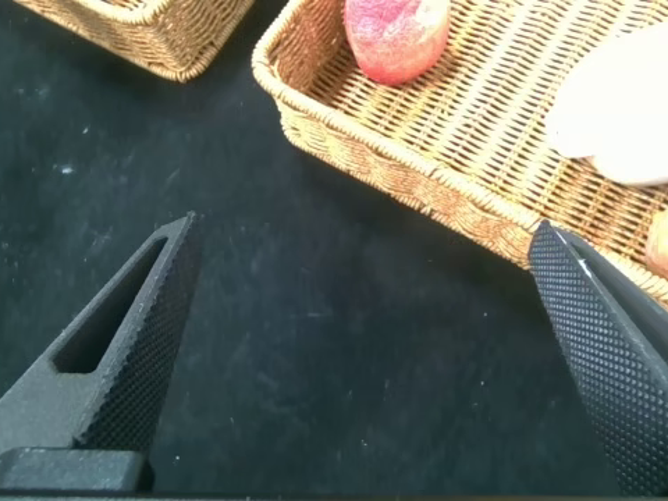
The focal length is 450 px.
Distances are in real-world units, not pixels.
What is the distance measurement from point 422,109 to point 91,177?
0.834ft

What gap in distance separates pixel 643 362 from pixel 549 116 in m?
0.206

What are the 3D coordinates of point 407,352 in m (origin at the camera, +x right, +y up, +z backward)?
(0.044, -0.062, -0.273)

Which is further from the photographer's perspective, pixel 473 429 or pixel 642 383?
pixel 473 429

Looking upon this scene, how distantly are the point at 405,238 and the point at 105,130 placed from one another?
0.832ft

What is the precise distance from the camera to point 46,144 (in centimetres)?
36.3

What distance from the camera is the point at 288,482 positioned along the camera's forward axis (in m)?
0.264

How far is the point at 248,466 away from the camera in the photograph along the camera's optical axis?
0.887 feet

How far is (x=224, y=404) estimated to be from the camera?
28.3 centimetres

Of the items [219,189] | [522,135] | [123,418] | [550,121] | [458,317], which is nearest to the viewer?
[123,418]

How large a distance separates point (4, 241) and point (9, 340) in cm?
7.8

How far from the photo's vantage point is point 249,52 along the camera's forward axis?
0.359m

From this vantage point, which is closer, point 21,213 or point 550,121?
point 550,121

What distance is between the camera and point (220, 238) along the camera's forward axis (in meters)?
0.316

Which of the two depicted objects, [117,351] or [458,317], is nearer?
[117,351]

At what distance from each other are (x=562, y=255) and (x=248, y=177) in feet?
0.829

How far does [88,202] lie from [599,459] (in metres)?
0.376

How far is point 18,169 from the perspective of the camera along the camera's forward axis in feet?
1.181

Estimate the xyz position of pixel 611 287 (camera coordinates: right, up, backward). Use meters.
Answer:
(0.059, -0.008, -0.096)

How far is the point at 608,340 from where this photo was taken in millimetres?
88

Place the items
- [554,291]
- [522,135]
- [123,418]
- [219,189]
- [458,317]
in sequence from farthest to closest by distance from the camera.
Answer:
[219,189]
[522,135]
[458,317]
[554,291]
[123,418]

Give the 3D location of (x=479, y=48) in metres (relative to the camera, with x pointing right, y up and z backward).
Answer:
(0.102, 0.142, -0.317)

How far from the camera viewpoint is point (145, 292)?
0.095 m
